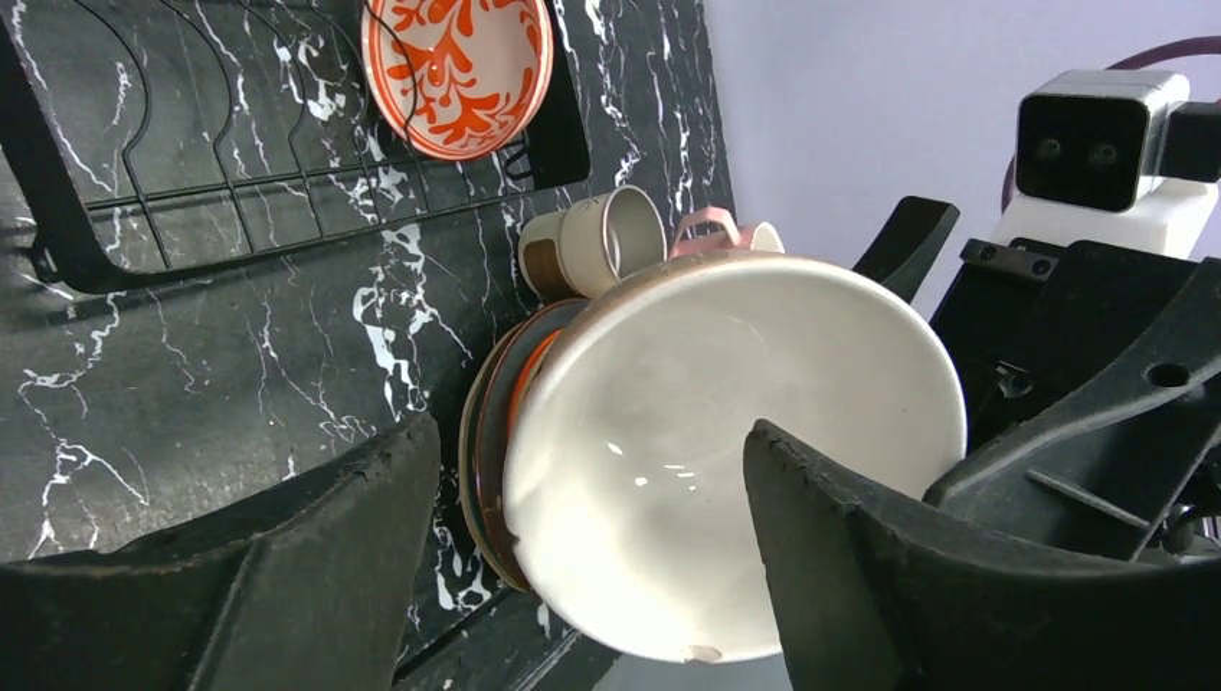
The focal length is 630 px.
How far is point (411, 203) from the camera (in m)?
0.379
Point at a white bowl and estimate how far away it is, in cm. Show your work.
Pixel: (739, 337)
Opposite edges: (556, 613), (868, 281)
Apparent size = √((868 - 556)² + (613 - 281)²) = 456 px
Physical size ≈ 11.2 cm
Depth = focal length × physical size / apparent size = 630 × 11.2 / 456 = 15.5 cm
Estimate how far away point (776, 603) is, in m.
0.119
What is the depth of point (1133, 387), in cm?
16.2
